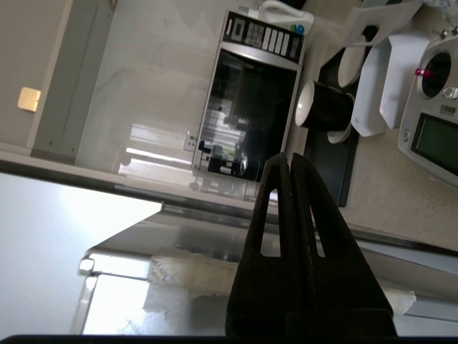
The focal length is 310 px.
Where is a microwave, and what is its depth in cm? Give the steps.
Location: (248, 111)
Endpoints: (233, 176), (268, 24)
Size in the image = √((268 - 233)² + (176 - 24)²) = 156 px
True size ≈ 50.7 cm
Depth = focal length · true size / size in the image = 310 · 50.7 / 156 = 100.8 cm
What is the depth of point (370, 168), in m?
0.55
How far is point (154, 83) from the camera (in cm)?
139.7
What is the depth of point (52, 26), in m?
1.26
